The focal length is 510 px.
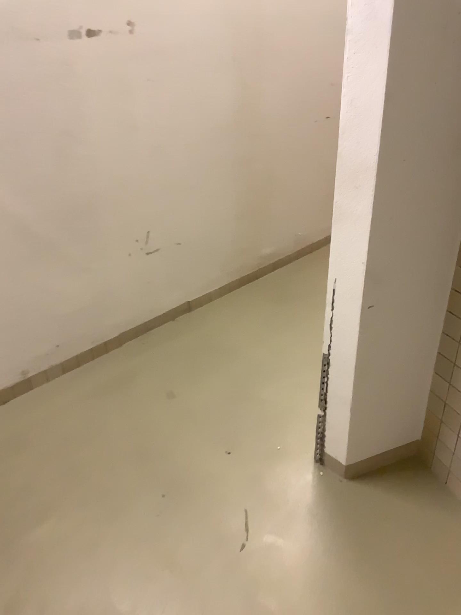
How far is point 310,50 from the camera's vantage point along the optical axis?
2.74 metres

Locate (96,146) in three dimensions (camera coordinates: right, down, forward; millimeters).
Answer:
(-532, -615, 2051)

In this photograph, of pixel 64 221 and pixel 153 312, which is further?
pixel 153 312

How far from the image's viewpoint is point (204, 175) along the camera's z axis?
99.7 inches

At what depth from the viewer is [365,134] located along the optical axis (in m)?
1.20

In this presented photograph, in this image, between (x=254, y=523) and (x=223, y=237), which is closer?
(x=254, y=523)

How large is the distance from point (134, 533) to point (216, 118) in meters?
1.82

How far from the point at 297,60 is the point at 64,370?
6.42 feet

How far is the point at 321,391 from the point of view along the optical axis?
66.0 inches

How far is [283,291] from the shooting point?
9.62 feet

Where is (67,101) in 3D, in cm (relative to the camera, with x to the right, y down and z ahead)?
(-60, -74, 190)

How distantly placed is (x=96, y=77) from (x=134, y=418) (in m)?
1.33

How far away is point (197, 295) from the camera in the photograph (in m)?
2.79

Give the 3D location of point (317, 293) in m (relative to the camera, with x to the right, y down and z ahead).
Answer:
(0.49, -0.04, 2.89)

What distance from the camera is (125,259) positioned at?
236 cm

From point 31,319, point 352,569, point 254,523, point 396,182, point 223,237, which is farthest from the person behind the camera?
point 223,237

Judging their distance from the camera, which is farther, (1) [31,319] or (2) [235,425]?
(1) [31,319]

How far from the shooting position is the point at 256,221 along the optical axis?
2.94 m

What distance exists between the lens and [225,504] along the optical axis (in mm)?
1669

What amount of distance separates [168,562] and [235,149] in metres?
1.91

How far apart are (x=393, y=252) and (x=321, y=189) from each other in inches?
80.2

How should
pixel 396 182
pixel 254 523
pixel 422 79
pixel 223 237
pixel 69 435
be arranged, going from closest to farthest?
1. pixel 422 79
2. pixel 396 182
3. pixel 254 523
4. pixel 69 435
5. pixel 223 237

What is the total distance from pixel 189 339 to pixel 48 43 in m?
1.38
